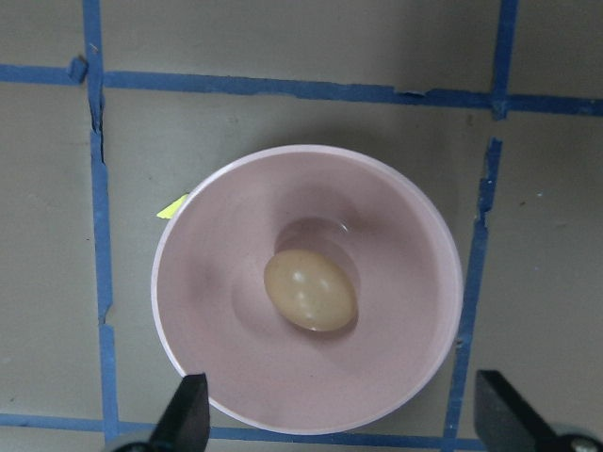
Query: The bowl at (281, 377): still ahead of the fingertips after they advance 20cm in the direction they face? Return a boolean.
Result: False
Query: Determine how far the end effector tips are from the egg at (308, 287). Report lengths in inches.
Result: About 3.4in.
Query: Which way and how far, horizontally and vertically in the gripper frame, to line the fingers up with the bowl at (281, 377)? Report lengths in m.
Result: Left: 0.026m, then down: 0.040m.
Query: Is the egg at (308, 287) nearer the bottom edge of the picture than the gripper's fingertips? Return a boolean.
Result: False.
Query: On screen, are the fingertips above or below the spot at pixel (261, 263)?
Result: Below.
